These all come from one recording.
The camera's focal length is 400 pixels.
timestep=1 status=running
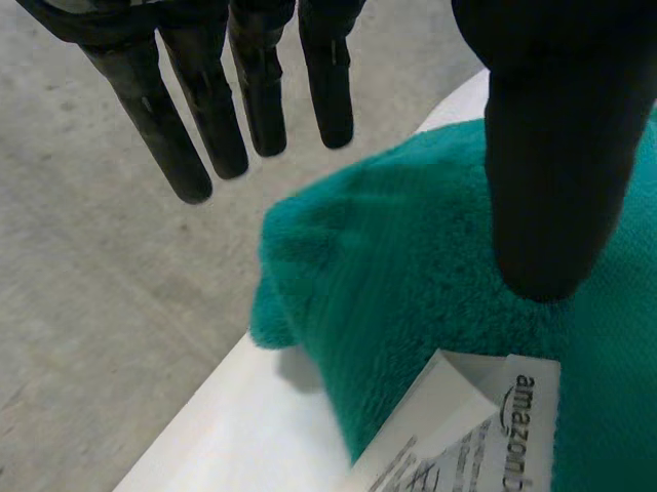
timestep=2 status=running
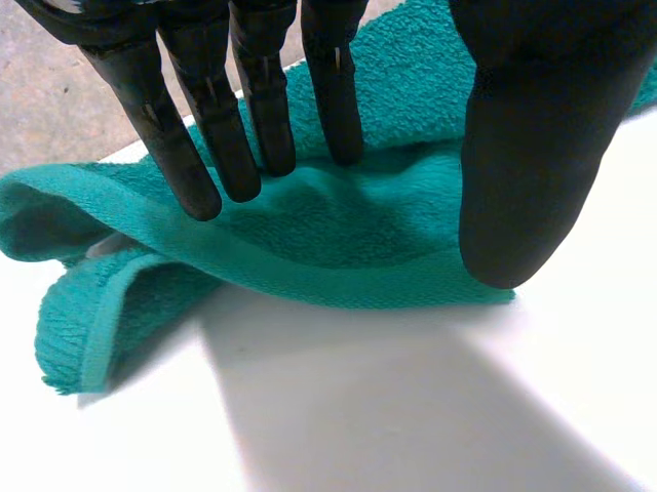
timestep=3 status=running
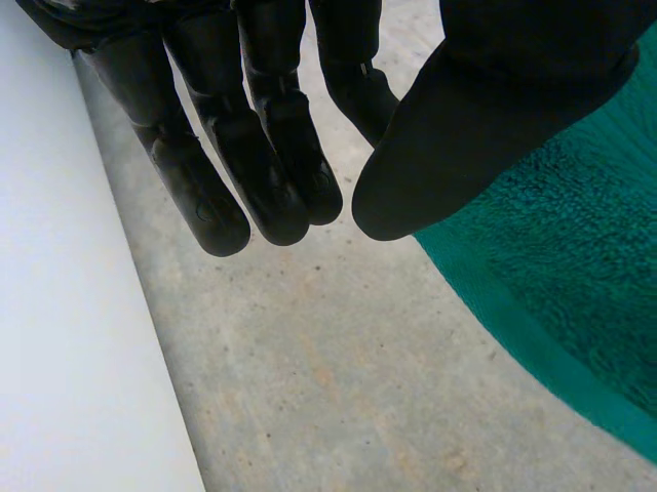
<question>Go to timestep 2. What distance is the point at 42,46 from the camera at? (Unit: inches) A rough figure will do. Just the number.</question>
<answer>20</answer>
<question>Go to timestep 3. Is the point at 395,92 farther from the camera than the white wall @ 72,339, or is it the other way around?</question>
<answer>point at 395,92</answer>
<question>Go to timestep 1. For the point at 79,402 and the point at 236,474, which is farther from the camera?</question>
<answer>point at 79,402</answer>
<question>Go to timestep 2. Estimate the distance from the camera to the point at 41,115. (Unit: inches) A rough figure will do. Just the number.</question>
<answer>21</answer>
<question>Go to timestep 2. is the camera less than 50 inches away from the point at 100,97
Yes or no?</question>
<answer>yes</answer>
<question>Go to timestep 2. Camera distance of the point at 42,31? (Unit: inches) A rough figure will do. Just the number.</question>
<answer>20</answer>
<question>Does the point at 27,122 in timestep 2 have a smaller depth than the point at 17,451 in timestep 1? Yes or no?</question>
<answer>no</answer>
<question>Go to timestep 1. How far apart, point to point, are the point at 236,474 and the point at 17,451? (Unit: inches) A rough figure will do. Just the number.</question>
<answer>12</answer>
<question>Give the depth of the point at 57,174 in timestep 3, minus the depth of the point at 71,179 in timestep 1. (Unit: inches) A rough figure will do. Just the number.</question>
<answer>7</answer>
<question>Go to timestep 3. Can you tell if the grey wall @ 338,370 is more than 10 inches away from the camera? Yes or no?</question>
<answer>yes</answer>
